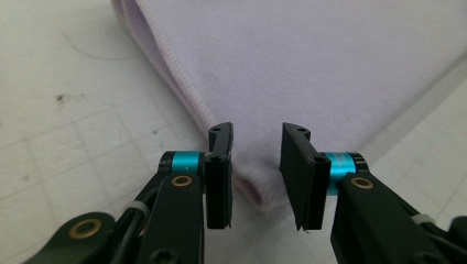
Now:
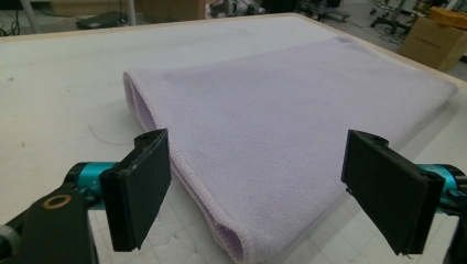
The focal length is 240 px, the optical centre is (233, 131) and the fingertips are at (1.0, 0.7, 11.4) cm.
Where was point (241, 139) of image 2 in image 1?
[259, 59]
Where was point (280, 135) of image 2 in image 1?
[304, 60]
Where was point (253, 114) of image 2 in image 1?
[272, 33]
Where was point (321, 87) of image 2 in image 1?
[350, 8]
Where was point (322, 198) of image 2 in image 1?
[357, 133]
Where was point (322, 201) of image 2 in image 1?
[357, 137]
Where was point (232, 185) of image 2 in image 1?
[250, 113]
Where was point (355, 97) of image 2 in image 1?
[389, 24]
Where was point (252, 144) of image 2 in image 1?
[272, 67]
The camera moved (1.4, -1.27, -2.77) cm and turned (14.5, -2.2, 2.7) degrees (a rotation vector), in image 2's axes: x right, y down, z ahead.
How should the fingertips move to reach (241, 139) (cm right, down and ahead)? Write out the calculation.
Match in image 1: (259, 59)
Lens distortion: small
Without the rotation = (259, 59) rotated by (-14.5, 2.2, -2.7) degrees = (265, 120)
Shift in x = 265 − 241 = 24 px
Pixels from centre = 265 − 233 = 32 px
Depth = (focal length × move right − pixels from centre × move ahead) ÷ shift = (240 × 1.4 − 32 × (-2.77)) ÷ 24 = (336 − (-88.64)) ÷ 24 = 424.64 ÷ 24 = 17.7 cm
Right of the camera = (x − centre x) × depth ÷ focal length = (241 − 233) × 17.7 ÷ 240 = 0.6 cm
Down from the camera = (y − centre y) × depth ÷ focal length = (139 − 131) × 17.7 ÷ 240 = 0.6 cm
Offset = (right, down, depth) − fingertips = (0.6, 0.6, 17.7) − (1.0, 0.7, 11.4) = (-0.4, -0.1, 6.3) cm
Between the fingers? no
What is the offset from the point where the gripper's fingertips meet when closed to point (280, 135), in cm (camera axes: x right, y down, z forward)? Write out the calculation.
Match in image 1: (304, 60)
Lens distortion: small
Without the rotation = (304, 60) rotated by (-14.5, 2.2, -2.7) degrees = (309, 119)
Shift in x = 309 − 280 = 29 px
Pixels from centre = 309 − 233 = 76 px
Depth = (focal length × move right − pixels from centre × move ahead) ÷ shift = (240 × 1.4 − 76 × (-2.77)) ÷ 29 = (336 − (-210.52)) ÷ 29 = 546.52 ÷ 29 = 18.8 cm
Right of the camera = (x − centre x) × depth ÷ focal length = (280 − 233) × 18.8 ÷ 240 = 3.7 cm
Down from the camera = (y − centre y) × depth ÷ focal length = (135 − 131) × 18.8 ÷ 240 = 0.3 cm
Offset = (right, down, depth) − fingertips = (3.7, 0.3, 18.8) − (1.0, 0.7, 11.4) = (2.7, -0.4, 7.4) cm
Between the fingers? no
